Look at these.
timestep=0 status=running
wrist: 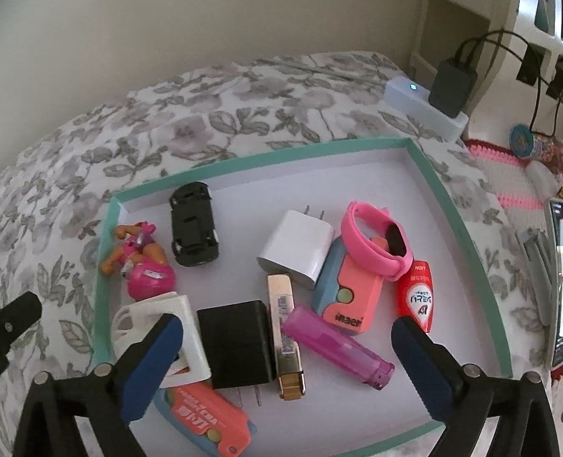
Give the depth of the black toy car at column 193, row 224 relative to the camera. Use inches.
7.3 in
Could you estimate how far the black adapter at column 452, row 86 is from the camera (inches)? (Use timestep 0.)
8.3 in
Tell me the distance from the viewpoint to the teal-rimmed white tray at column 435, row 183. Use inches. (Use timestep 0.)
7.7 in
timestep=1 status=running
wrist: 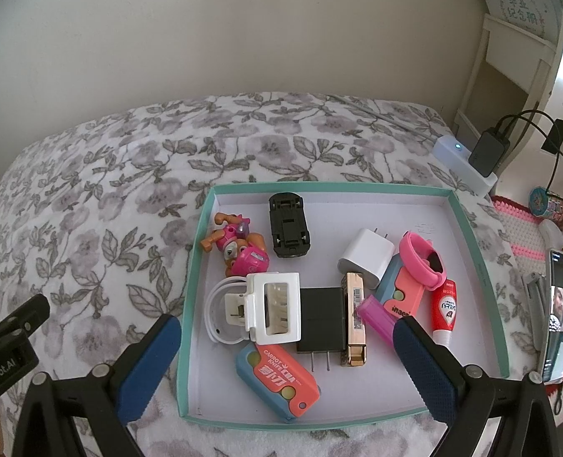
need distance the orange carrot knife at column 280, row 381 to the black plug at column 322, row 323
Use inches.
2.2 in
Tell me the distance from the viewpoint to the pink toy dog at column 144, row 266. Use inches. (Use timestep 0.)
6.2 in
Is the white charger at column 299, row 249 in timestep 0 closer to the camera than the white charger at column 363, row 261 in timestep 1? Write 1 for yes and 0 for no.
1
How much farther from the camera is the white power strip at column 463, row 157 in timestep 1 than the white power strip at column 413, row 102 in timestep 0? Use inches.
1.9 in
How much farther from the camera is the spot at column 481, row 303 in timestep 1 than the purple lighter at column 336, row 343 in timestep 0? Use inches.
2.5 in
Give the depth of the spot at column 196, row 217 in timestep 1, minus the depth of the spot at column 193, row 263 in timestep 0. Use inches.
4.6 in
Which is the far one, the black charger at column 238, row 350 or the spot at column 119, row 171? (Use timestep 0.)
the spot at column 119, row 171
